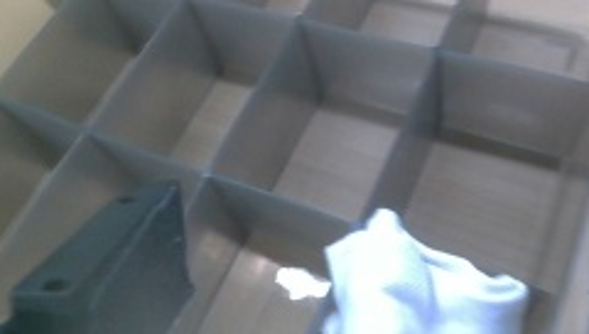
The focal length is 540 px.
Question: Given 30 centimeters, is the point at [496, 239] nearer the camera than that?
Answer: yep

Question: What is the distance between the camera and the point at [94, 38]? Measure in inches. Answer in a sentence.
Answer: The distance from the camera to the point at [94, 38] is 10.8 inches.

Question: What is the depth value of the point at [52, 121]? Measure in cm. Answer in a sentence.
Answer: Looking through the camera, the point at [52, 121] is about 22.4 centimeters away.

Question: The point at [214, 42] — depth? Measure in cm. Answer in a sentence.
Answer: Measured from the camera, the point at [214, 42] is 25.6 centimeters away.

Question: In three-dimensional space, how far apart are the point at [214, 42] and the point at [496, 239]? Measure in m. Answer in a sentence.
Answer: The Euclidean distance from the point at [214, 42] to the point at [496, 239] measures 0.154 meters.

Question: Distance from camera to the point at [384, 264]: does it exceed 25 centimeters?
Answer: nope

